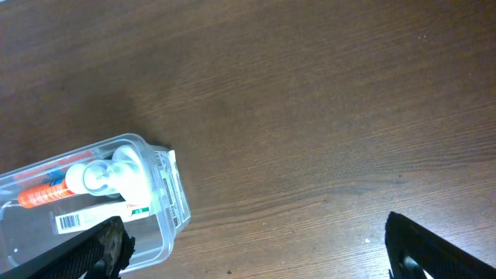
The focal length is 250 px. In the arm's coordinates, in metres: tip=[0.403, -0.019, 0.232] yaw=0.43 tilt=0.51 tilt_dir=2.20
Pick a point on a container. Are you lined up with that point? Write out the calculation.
Container: pixel (33, 227)
Spot straight below the gripper: (266, 177)
Error right in the picture ≈ -0.344 m
Error up in the picture ≈ -0.081 m
Picture right, in the arm's axes = (cos(yaw), sin(yaw)) = (cos(0.43), sin(0.43)) = (0.909, 0.417)
Picture up, in the arm's axes = (-sin(yaw), cos(yaw)) = (-0.417, 0.909)
Move = error right · picture right + error up · picture up = -0.344 · (0.909, 0.417) + (-0.081) · (-0.417, 0.909) = (-0.279, -0.217) m
Goal = tip + move = (0.403, -0.019) + (-0.279, -0.217) = (0.124, -0.236) m
Length of the move = √((-0.279)² + (-0.217)²) = 0.353 m
Lined up (within 0.02 m)? 0.353 ≥ 0.02, so no
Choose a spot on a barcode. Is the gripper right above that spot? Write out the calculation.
Barcode: pixel (70, 221)
Spot straight below the gripper: (266, 177)
Error right in the picture ≈ -0.237 m
Error up in the picture ≈ -0.053 m
Picture right, in the arm's axes = (cos(yaw), sin(yaw)) = (cos(0.43), sin(0.43)) = (0.909, 0.417)
Picture up, in the arm's axes = (-sin(yaw), cos(yaw)) = (-0.417, 0.909)
Move = error right · picture right + error up · picture up = -0.237 · (0.909, 0.417) + (-0.053) · (-0.417, 0.909) = (-0.193, -0.147) m
Goal = tip + move = (0.403, -0.019) + (-0.193, -0.147) = (0.210, -0.166) m
Length of the move = √((-0.193)² + (-0.147)²) = 0.243 m
Lined up (within 0.02 m)? 0.243 ≥ 0.02, so no
